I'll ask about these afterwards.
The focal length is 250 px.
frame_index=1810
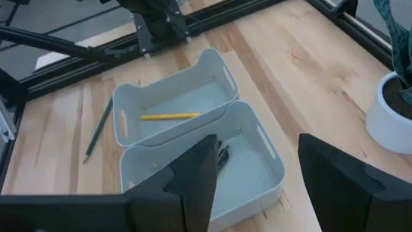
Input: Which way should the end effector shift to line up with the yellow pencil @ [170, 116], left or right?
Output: Left, as far as I can tell.
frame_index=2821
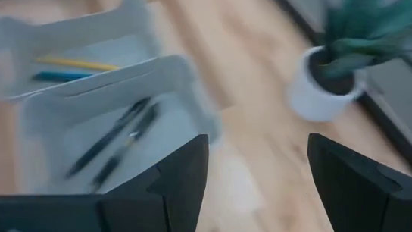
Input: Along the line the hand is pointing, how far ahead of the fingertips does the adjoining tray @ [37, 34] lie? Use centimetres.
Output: The adjoining tray @ [37, 34] is 27.1 centimeters ahead.
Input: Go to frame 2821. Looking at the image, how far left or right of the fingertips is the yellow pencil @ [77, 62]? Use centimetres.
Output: 25.8 centimeters to the left, approximately.
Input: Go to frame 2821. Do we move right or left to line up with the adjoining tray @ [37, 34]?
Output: Pretty sure it's left.
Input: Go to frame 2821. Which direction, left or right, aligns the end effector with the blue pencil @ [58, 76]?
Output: Left, no doubt.
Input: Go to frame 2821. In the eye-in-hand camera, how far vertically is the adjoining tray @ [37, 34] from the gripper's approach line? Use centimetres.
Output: Approximately 2.1 centimeters up.
